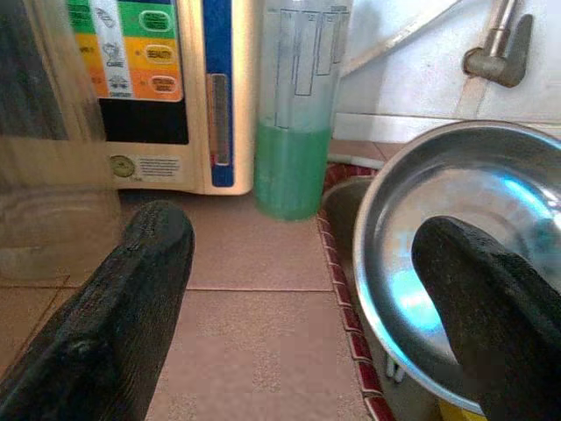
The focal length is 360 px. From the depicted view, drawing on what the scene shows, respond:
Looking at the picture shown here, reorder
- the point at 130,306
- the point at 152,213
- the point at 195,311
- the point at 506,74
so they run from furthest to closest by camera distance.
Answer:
the point at 506,74 > the point at 195,311 > the point at 152,213 > the point at 130,306

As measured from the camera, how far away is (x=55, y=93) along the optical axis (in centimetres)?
20.3

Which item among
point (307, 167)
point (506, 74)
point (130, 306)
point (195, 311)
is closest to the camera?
point (130, 306)

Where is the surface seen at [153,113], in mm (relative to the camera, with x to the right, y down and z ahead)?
(-95, -70, 252)

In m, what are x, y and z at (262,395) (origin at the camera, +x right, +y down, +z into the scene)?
(-0.012, 0.096, 0.184)

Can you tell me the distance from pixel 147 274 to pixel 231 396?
0.460 feet

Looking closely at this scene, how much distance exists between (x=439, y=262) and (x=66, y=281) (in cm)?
24.1

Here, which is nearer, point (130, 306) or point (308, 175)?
point (130, 306)

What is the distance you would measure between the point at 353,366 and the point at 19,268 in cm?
22.2

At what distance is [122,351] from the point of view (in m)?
0.06

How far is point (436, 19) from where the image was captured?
402 mm

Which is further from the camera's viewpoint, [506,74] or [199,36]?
[506,74]

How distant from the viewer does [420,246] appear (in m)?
0.10

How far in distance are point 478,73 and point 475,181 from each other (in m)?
0.25

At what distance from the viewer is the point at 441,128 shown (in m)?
0.22

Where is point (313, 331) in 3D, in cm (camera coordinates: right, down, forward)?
(1.7, 7.5, 22.0)

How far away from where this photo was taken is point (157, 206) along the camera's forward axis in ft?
0.31

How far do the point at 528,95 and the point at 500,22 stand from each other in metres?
0.13

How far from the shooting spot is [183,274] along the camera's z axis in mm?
91

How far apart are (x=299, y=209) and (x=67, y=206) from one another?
6.92 inches

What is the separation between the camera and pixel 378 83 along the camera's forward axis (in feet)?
1.44

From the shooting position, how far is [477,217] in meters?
0.24

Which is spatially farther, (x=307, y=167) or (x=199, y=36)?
(x=307, y=167)
